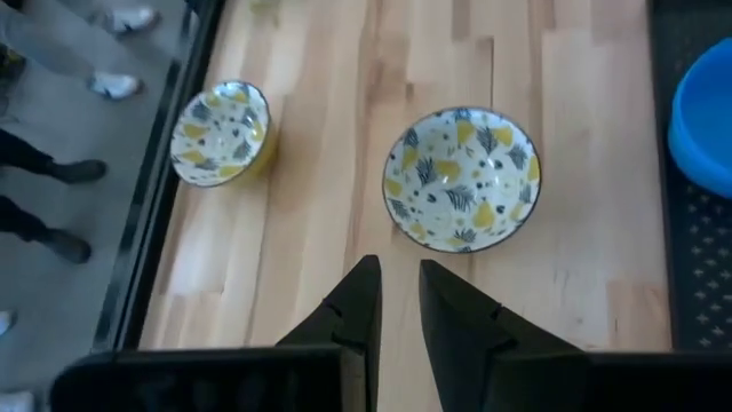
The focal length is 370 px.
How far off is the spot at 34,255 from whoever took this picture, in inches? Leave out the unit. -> 69.1
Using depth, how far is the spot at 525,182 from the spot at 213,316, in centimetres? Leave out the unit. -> 32.9
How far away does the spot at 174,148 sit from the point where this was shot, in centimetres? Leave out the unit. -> 39.3
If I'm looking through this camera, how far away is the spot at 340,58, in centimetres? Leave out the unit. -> 42.5
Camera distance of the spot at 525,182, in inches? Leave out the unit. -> 11.3
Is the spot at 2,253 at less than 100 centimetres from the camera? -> No.
